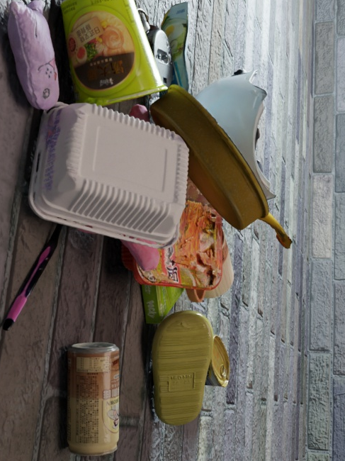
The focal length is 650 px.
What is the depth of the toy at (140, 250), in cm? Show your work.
Opposite edges: (148, 112), (137, 265)
Physical size ≈ 18.1 cm
Apparent size = sqrt((148 - 137)^2 + (265 - 112)^2) = 153 px
Distance from the camera = focal length * physical size / apparent size = 650 * 18.1 / 153 = 76.9 cm
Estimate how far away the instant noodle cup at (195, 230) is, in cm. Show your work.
Opposite edges: (212, 208), (139, 284)
Physical size ≈ 14.7 cm
Apparent size = sqrt((212 - 139)^2 + (284 - 208)^2) = 105 px
Distance from the camera = focal length * physical size / apparent size = 650 * 14.7 / 105 = 91.0 cm
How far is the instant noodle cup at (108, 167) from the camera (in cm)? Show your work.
Opposite edges: (34, 153), (186, 192)
Physical size ≈ 16.5 cm
Apparent size = sqrt((186 - 34)^2 + (192 - 153)^2) = 157 px
Distance from the camera = focal length * physical size / apparent size = 650 * 16.5 / 157 = 68.3 cm
